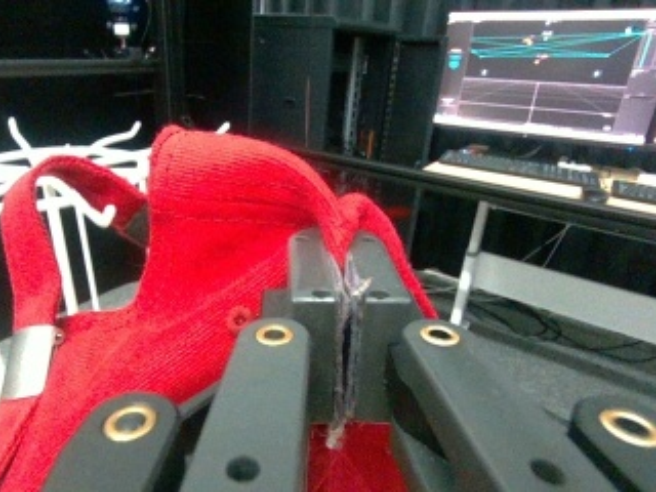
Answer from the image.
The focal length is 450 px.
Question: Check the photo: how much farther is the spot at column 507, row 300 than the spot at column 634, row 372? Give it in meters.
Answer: 0.40 meters

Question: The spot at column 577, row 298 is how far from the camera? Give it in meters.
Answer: 1.60 meters

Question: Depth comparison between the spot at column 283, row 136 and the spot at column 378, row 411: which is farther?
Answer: the spot at column 283, row 136

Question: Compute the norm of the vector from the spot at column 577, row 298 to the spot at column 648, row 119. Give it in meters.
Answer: 0.60 meters

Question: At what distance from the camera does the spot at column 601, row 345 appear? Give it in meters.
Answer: 1.92 meters

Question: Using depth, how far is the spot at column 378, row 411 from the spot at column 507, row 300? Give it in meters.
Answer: 2.27 meters

